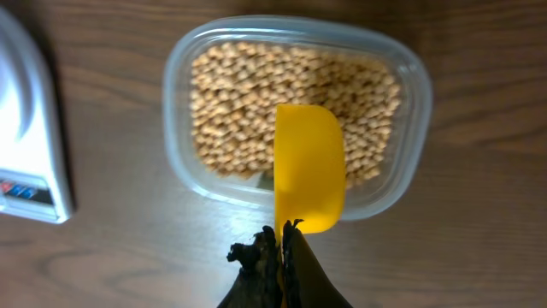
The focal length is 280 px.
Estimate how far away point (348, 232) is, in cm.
26.9
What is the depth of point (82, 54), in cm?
25.0
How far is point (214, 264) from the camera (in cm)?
30.6
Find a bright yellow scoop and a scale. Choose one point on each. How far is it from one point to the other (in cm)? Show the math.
Bright yellow scoop: pixel (308, 145), depth ≈ 11.2 cm
Scale: pixel (35, 192), depth ≈ 28.7 cm
Gap across the image ≈ 26.5 cm
Depth gap = 28.7 − 11.2 = 17.5 cm
Straight-line distance = √(gap across the image² + depth gap²) = √(26.5² + 17.5²) = 31.8 cm
